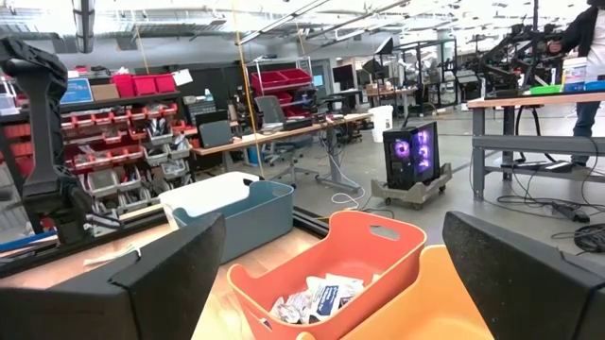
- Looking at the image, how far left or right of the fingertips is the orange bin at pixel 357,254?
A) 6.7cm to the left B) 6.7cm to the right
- B
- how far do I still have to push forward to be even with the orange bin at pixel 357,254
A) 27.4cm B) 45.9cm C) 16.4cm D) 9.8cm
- A
